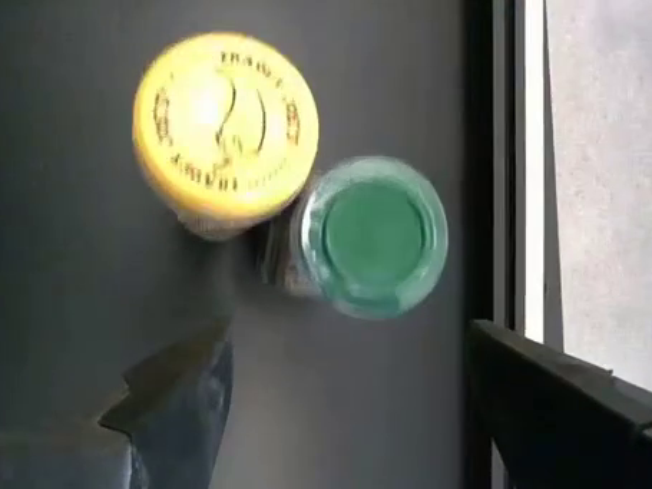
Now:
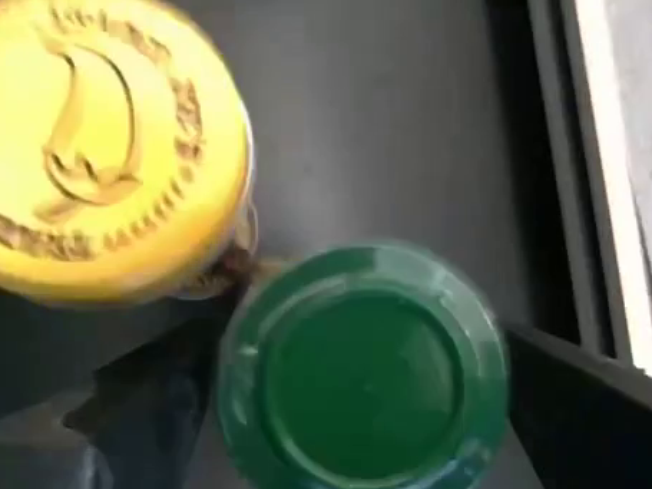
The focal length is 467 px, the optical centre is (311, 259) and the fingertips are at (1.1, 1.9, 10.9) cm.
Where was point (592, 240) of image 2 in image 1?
[511, 235]
